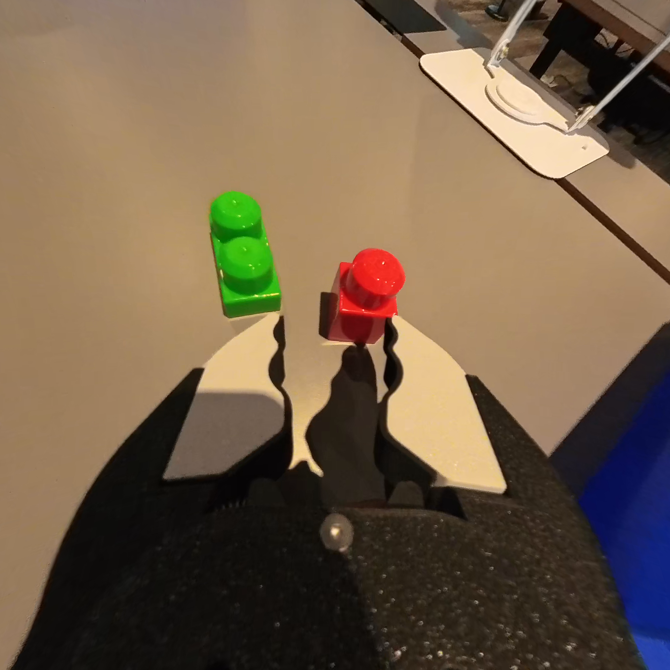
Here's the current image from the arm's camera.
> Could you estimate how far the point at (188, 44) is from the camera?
around 10.5 inches
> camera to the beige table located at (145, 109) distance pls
around 8.7 inches
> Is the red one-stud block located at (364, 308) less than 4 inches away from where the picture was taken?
nope
